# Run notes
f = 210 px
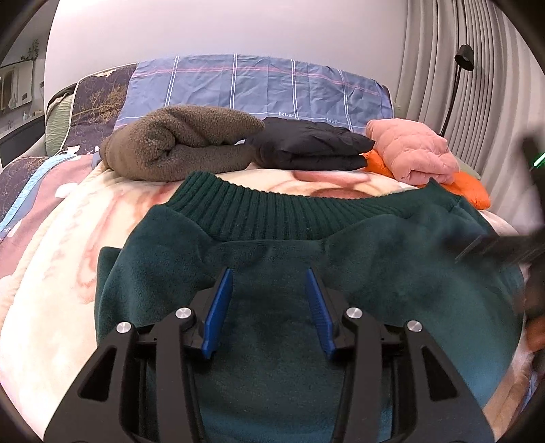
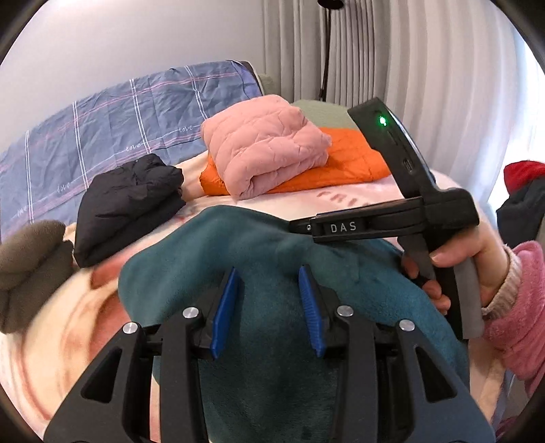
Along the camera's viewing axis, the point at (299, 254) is 0.137 m out.
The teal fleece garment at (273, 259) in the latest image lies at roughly 0.134 m from the camera.
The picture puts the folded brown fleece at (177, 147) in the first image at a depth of 0.292 m.
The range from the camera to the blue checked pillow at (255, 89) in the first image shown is 0.857 m.
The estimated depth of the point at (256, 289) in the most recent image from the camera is 0.115 m.
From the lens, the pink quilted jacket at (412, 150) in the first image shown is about 0.408 m away.
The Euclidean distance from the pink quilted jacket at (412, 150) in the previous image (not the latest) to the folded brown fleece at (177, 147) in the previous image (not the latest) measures 0.519 m.
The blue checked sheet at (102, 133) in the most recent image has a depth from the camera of 0.610 m.
